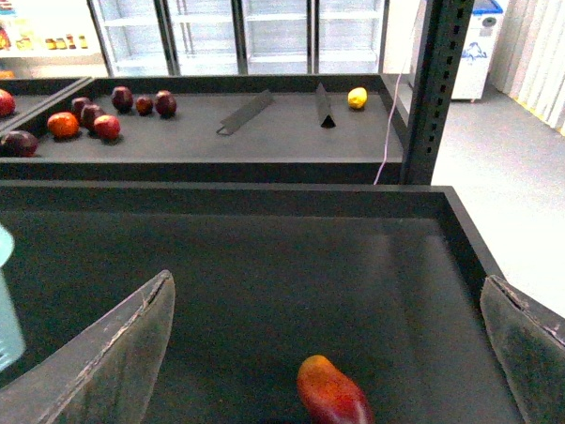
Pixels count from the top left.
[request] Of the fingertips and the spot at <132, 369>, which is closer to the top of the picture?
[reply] The fingertips are closer to the top edge than the spot at <132, 369>.
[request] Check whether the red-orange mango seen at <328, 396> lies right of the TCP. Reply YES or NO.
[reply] YES.
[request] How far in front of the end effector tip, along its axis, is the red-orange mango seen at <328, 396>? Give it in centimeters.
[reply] It's 19.2 cm.
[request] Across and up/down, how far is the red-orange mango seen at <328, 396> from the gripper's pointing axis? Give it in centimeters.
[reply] You'd move 2.9 cm to the right and 35.0 cm down.
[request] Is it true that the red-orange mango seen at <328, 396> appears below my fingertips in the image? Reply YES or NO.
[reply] YES.
